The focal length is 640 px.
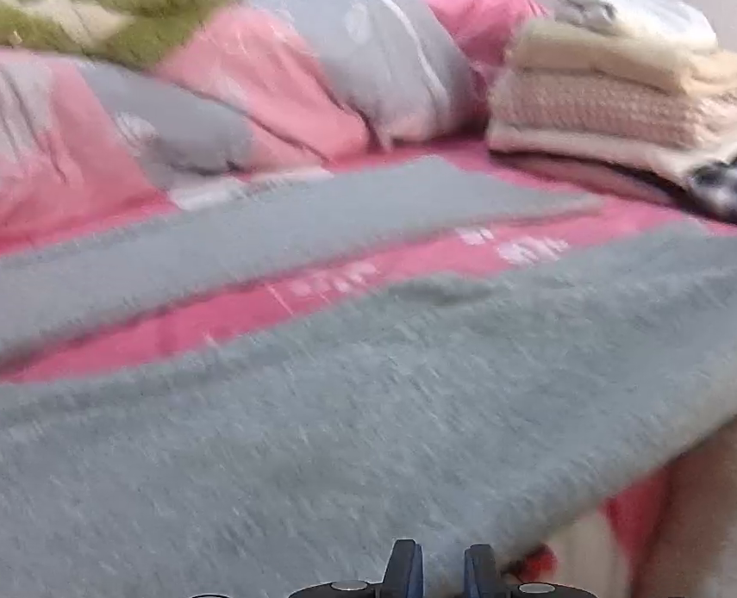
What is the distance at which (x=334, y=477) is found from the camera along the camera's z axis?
228mm

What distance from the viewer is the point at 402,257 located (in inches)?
18.42

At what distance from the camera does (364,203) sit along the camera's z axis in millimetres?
596

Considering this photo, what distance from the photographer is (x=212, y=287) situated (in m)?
0.416

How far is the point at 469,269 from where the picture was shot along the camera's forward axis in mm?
438

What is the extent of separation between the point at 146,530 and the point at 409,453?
0.101 metres

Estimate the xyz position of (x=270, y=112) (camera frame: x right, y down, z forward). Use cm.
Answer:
(-11.3, -21.3, 70.7)

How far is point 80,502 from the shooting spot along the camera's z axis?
21.9cm

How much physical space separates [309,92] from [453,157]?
0.223m

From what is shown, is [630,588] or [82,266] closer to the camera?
[630,588]

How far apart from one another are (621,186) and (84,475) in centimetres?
67.1

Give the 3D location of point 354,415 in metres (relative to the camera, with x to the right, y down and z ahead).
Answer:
(-0.006, 0.047, 0.261)

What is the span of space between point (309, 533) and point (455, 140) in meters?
0.824

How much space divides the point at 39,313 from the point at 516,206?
16.61 inches

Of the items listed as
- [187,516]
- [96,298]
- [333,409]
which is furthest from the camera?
[96,298]

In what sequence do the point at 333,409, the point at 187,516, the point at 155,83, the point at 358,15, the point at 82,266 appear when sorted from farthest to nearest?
the point at 358,15 → the point at 155,83 → the point at 82,266 → the point at 333,409 → the point at 187,516

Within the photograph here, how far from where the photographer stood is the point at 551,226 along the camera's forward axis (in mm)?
555

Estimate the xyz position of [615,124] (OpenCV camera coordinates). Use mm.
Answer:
(276, -210, 692)

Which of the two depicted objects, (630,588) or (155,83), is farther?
(155,83)

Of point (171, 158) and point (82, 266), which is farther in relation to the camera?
point (171, 158)

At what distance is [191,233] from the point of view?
53.8 centimetres

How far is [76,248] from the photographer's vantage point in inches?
20.21

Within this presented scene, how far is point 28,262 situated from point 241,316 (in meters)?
0.242
